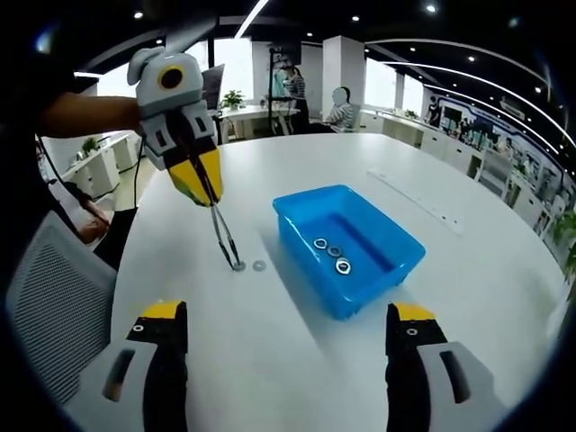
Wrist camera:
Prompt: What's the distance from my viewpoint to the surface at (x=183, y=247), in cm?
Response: 24.7

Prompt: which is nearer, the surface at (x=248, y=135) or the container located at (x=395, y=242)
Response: container located at (x=395, y=242)

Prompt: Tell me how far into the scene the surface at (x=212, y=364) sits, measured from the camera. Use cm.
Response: 12.7

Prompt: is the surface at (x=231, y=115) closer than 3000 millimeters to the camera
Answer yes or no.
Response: Yes

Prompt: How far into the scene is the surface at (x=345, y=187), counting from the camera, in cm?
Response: 28.3

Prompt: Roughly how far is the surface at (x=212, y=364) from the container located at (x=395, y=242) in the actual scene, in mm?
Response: 243

